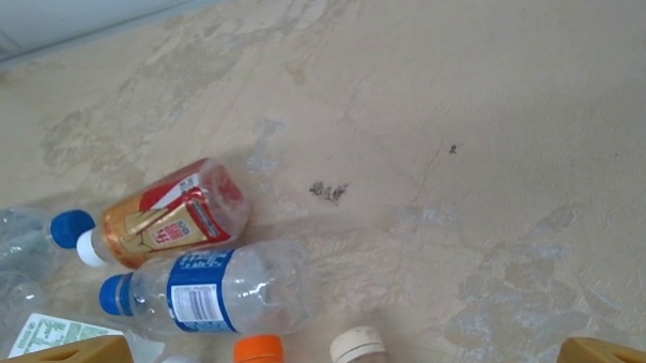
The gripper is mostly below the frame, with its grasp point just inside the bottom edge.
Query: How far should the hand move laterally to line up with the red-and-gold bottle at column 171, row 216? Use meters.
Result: Left 0.120 meters
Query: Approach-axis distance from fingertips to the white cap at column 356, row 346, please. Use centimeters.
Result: About 11.2 centimeters
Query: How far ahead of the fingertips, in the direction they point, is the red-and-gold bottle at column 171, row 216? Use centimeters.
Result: About 18.8 centimeters
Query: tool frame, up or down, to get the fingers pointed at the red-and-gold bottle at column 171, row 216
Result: Down
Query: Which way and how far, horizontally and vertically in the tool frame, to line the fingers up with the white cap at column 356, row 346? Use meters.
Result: Right 0.008 meters, then down 0.111 meters
